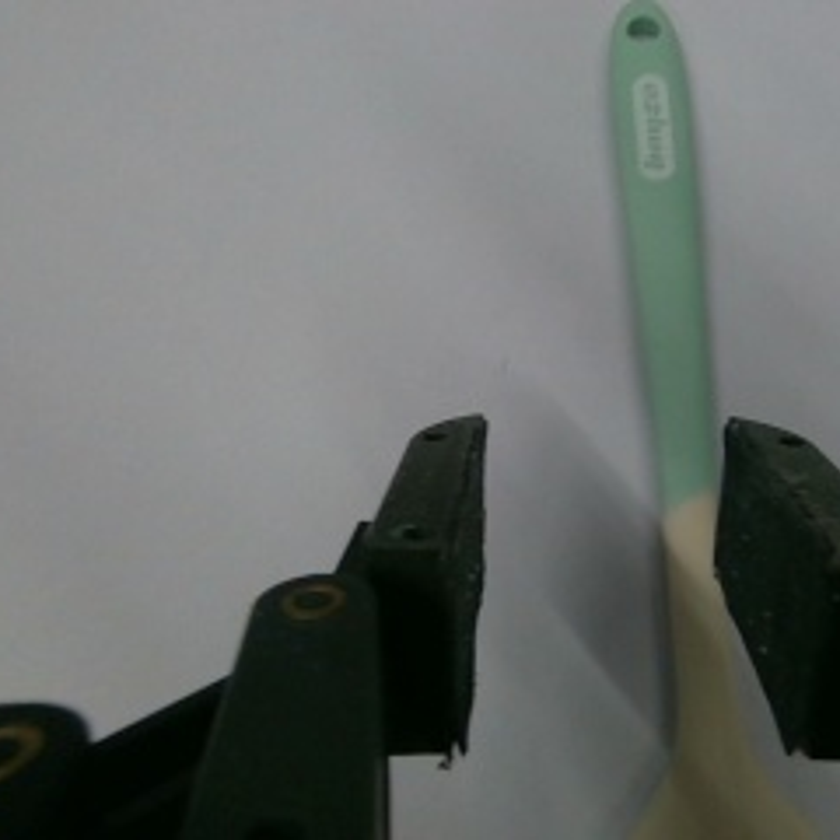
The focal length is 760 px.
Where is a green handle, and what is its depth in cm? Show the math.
Location: (649, 82)
Endpoints: (632, 257), (702, 251)
Size in the image = √((702 − 632)² + (257 − 251)²) = 70 px
Actual size ≈ 1.4 cm
Distance from the camera = focal length × actual size ÷ size in the image = 760 × 1.4 ÷ 70 = 15.2 cm
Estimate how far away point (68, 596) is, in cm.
14.3
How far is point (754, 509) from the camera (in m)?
0.089
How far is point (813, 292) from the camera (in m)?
0.149
